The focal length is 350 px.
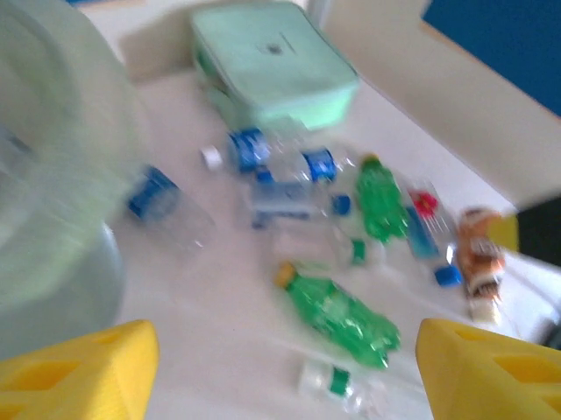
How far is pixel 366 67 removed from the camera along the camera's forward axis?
2.572 feet

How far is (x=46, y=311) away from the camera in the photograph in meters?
0.249

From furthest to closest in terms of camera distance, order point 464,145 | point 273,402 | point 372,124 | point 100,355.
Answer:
point 464,145 > point 372,124 > point 273,402 > point 100,355

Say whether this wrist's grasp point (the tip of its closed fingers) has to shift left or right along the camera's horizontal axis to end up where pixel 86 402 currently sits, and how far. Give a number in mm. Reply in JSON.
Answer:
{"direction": "left", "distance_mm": 37}

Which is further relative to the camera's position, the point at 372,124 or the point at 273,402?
the point at 372,124

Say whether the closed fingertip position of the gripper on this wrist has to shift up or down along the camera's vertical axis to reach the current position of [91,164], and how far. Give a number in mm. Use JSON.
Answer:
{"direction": "up", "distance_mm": 58}

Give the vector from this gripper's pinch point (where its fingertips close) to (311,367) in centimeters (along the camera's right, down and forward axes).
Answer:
(3.5, 15.1, 31.2)

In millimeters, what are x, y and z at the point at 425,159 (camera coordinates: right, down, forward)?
(265, -92, 630)

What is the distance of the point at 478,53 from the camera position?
60.0cm

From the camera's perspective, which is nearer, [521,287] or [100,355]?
[100,355]

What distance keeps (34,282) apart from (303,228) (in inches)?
12.30

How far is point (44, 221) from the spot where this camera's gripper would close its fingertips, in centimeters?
13.0

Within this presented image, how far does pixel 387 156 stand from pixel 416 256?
0.638 ft

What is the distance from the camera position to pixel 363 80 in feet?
2.359

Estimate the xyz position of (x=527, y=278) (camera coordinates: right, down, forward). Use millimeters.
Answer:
(385, 108, 533)

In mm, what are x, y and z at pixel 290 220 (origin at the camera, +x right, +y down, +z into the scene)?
(12, 15, 446)

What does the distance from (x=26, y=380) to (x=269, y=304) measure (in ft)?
1.249

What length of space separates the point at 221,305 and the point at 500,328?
391mm

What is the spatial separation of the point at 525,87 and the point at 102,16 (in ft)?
2.237

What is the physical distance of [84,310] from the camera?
304mm

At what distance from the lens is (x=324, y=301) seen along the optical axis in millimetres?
391

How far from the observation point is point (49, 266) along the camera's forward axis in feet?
0.562

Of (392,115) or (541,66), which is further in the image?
(392,115)

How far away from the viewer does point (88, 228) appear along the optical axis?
7.21 inches

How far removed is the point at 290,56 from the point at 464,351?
57.1cm

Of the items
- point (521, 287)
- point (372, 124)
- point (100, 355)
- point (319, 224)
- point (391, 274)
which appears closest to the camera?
point (100, 355)

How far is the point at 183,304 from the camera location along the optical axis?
1.370 feet
